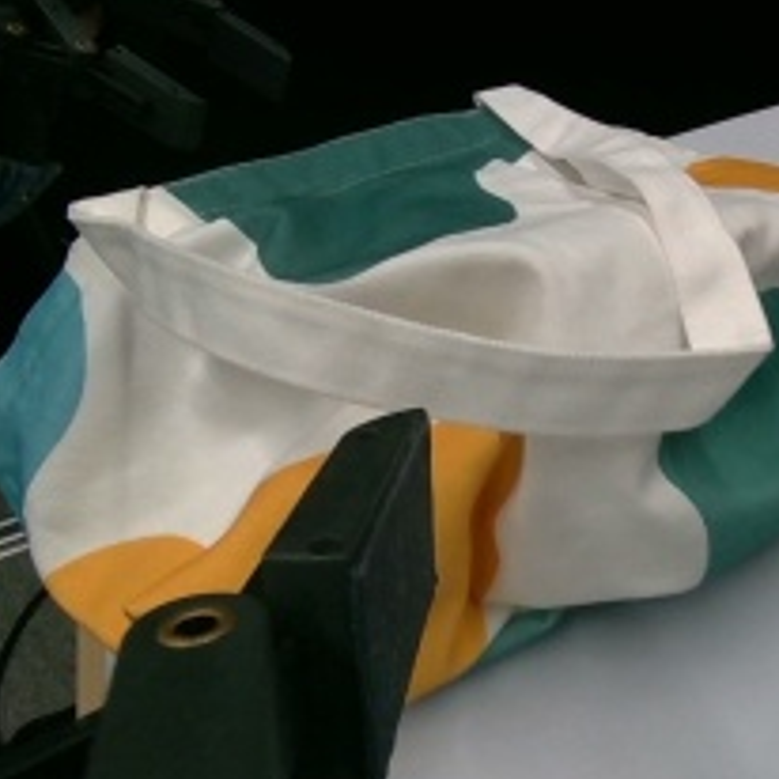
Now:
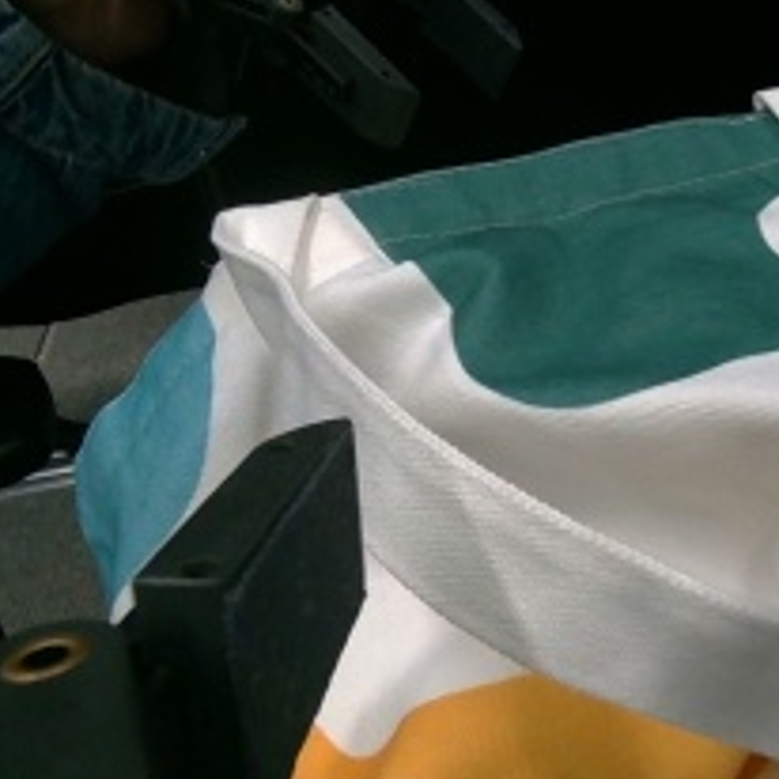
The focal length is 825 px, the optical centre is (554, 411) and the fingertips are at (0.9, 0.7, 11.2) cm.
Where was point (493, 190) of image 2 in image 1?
[282, 175]
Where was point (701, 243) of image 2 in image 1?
[433, 191]
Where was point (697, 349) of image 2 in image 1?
[422, 237]
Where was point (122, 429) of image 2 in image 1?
[11, 377]
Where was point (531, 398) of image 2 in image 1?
[316, 280]
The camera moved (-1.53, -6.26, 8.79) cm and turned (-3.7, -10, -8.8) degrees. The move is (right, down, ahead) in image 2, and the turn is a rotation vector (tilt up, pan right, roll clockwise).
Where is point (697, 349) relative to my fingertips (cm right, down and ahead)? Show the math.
Same point in image 1: (422, 237)
Lens distortion: small
Corrected for the turn = (422, 237) rotated by (3.7, 10, 8.8) degrees = (598, 175)
Disparity in y = 175 - 349 = -174 px
Pixels from centre = 175 - 411 = -236 px
Depth = (focal length * move down - pixels from centre * move ahead) / disparity = (825 * (-6.26) - (-236) * 8.79) / (-174) = (-5164.5 - (-2074.44)) / (-174) = -3090.06 / (-174) = 17.8 cm
Right of the camera = (x - centre x) * depth / focal length = (697 - 554) * 17.8 / 825 = 3.1 cm
Down from the camera = (y - centre y) * depth / focal length = (349 - 411) * 17.8 / 825 = -1.3 cm
From the fingertips = (right, down, depth) - fingertips = (3.1, -1.3, 17.8) - (0.9, 0.7, 11.2) = (2.2, -2.0, 6.6) cm
Between the fingers? no
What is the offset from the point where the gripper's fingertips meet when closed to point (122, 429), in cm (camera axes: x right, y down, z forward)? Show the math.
Same point in image 1: (11, 377)
Lens distortion: small
Corrected for the turn = (11, 377) rotated by (3.7, 10, 8.8) degrees = (208, 263)
Disparity in y = 263 - 429 = -166 px
Pixels from centre = 263 - 411 = -148 px
Depth = (focal length * move down - pixels from centre * move ahead) / disparity = (825 * (-6.26) - (-148) * 8.79) / (-166) = (-5164.5 - (-1300.92)) / (-166) = -3863.58 / (-166) = 23.3 cm
Right of the camera = (x - centre x) * depth / focal length = (122 - 554) * 23.3 / 825 = -12.2 cm
Down from the camera = (y - centre y) * depth / focal length = (429 - 411) * 23.3 / 825 = 0.5 cm
From the fingertips = (right, down, depth) - fingertips = (-12.2, 0.5, 23.3) - (0.9, 0.7, 11.2) = (-13.1, -0.2, 12.1) cm
Between the fingers? no
